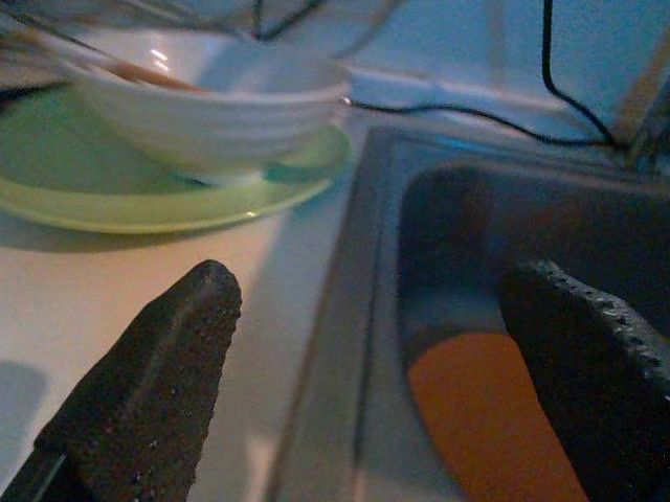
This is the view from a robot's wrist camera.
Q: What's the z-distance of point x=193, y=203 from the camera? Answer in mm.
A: The camera is 228 mm from point x=193, y=203.
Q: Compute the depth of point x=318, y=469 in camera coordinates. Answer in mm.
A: Approximately 123 mm.
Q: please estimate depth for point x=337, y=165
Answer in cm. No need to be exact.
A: Maybe 28 cm.
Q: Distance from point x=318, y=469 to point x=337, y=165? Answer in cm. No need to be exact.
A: approx 20 cm
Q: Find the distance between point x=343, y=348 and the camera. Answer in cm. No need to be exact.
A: It's roughly 16 cm from the lens.
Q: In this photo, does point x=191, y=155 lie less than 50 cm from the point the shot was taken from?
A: yes
